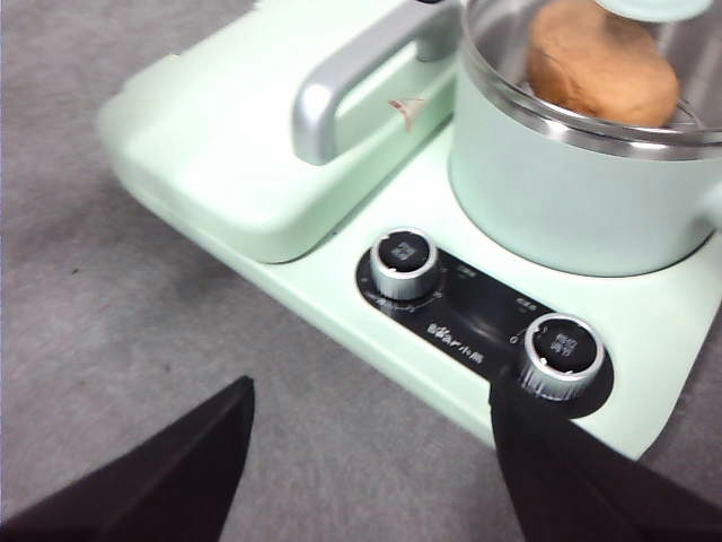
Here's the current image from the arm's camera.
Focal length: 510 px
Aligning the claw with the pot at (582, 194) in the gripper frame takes 0.091m right and 0.022m up.
